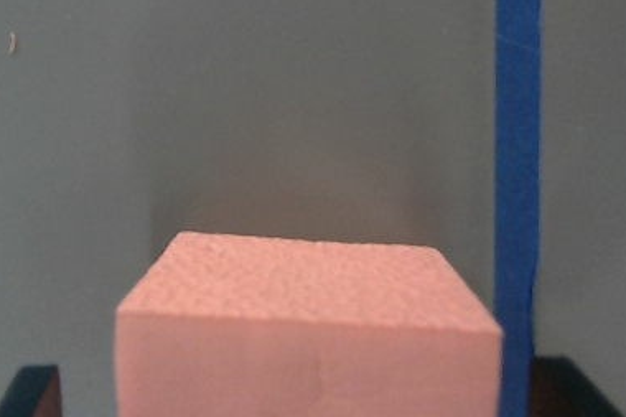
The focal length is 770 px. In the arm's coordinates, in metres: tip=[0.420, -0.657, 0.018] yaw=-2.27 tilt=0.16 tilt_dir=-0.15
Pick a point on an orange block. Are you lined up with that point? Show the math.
Orange block: at (289, 368)
Going straight down, the gripper lands at: (289, 378)
Offset right in the picture ≈ 0.001 m
Offset up in the picture ≈ 0.015 m
Picture right, in the arm's axes = (cos(yaw), sin(yaw)) = (cos(-2.27), sin(-2.27)) = (-0.644, -0.765)
Picture up, in the arm's axes = (-sin(yaw), cos(yaw)) = (0.765, -0.644)
Move = offset right × picture right + offset up × picture up = 0.001 × (-0.644, -0.765) + 0.015 × (0.765, -0.644) = (0.011, -0.010) m
New position = tip + move = (0.420, -0.657) + (0.011, -0.010) = (0.431, -0.667) m
Length of the move = √(0.011² + (-0.010)²) = 0.015 m
Lined up (within 0.02 m)? 0.015 < 0.02, so yes
